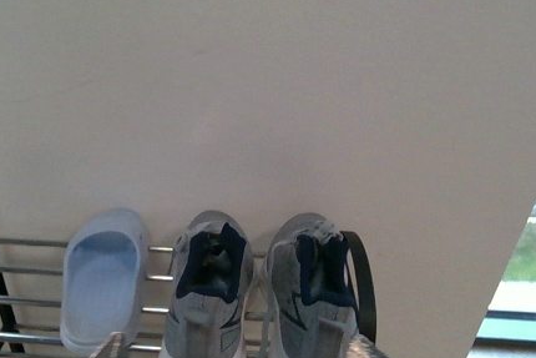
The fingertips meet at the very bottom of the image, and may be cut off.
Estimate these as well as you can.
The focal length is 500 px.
[request] What forward advance puts the fingertips level with the sneakers at (206, 313)? Report lengths in centimetres. Tell me briefly.
[reply] Something like 24.4 cm.
[request] How far do I need to slide sideways to line up with the sneakers at (206, 313)? Report lengths in centimetres. Tell me briefly.
[reply] About 0.4 cm left, I think.
